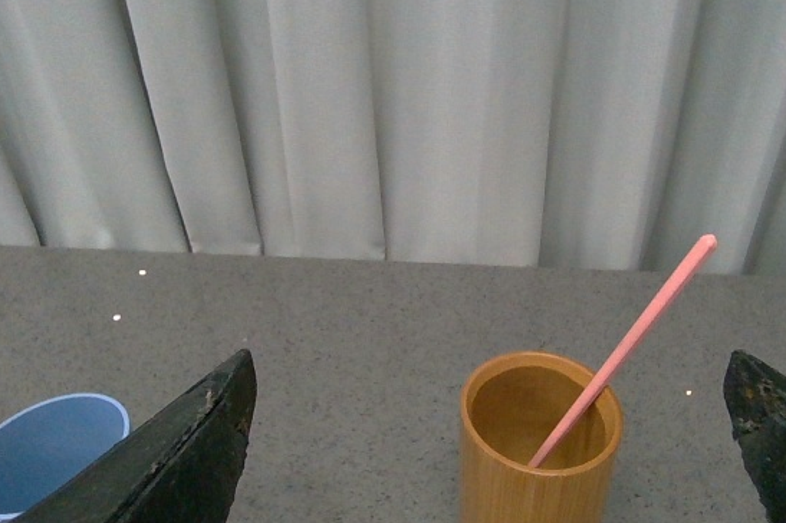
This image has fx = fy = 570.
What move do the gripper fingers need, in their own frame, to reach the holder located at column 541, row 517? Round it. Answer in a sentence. Move 2 inches right, 7 inches down and 4 inches forward.
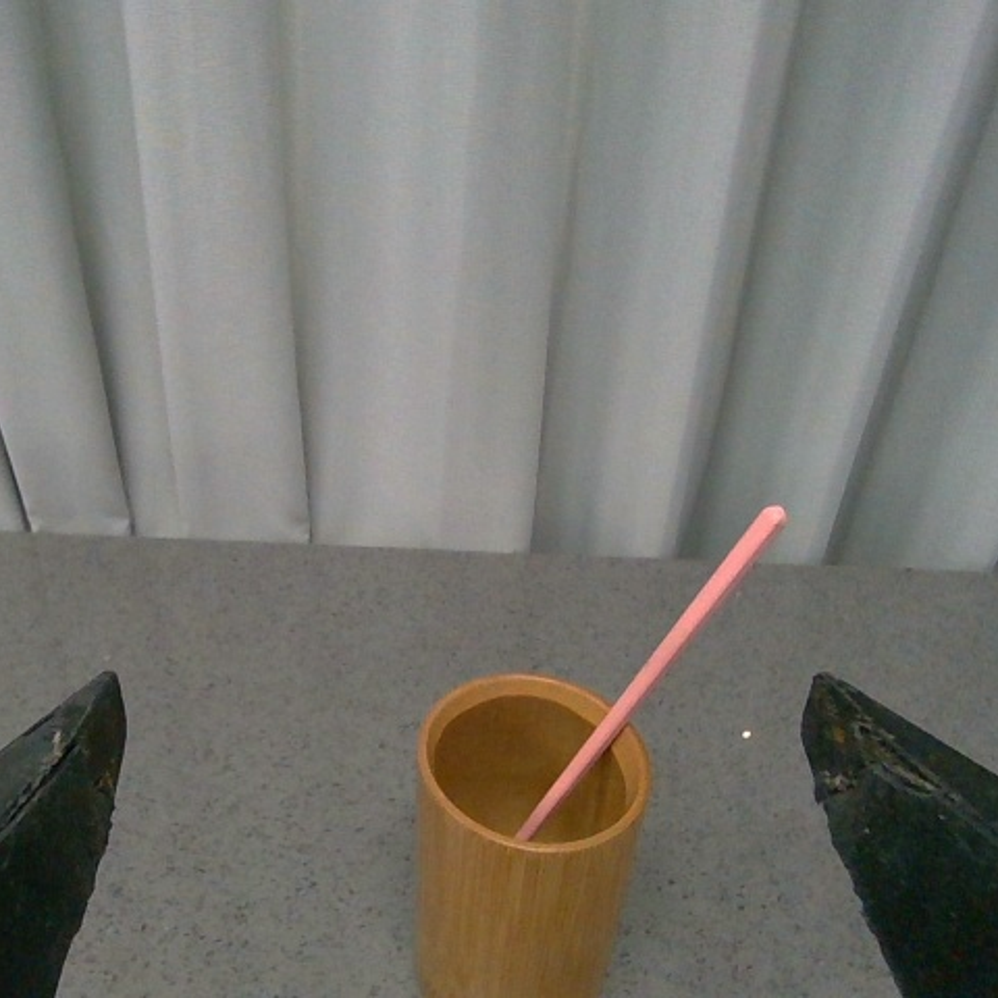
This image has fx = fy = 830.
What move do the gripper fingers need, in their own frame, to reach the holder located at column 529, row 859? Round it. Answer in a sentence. Move 2 inches right, 6 inches down and 4 inches forward.
